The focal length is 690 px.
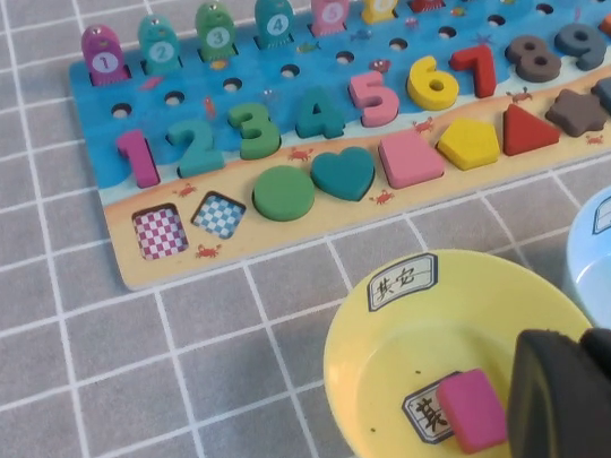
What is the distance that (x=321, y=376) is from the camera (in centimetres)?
32.8

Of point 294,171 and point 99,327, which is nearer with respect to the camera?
point 99,327

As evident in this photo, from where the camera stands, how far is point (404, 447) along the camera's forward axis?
30.6 centimetres

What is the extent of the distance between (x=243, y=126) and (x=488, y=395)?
203 millimetres

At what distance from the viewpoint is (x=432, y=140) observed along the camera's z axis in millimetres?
406

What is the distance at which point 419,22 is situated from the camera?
0.471 m

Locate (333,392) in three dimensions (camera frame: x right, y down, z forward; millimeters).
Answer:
(11, 67, 278)

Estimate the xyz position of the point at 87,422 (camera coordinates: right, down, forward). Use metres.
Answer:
(-0.098, 0.088, 0.314)

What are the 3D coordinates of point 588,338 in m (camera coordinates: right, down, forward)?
(0.045, 0.017, 0.109)

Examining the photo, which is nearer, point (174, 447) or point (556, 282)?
point (174, 447)

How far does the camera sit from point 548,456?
4.01 inches

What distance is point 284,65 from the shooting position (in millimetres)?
444

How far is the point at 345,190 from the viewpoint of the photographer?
14.90 inches

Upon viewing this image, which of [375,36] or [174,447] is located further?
[375,36]

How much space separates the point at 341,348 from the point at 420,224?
10.7 cm

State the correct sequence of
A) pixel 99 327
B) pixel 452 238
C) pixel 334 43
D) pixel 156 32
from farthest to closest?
pixel 334 43, pixel 156 32, pixel 452 238, pixel 99 327

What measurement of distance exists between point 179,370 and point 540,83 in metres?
0.287

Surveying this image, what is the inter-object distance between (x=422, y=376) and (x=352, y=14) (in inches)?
10.40

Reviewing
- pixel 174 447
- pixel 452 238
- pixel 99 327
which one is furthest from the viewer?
pixel 452 238

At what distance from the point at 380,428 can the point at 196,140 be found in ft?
0.627

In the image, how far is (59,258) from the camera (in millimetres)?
365

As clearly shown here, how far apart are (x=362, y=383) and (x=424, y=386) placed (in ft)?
0.096

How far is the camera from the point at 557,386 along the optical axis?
0.098 m
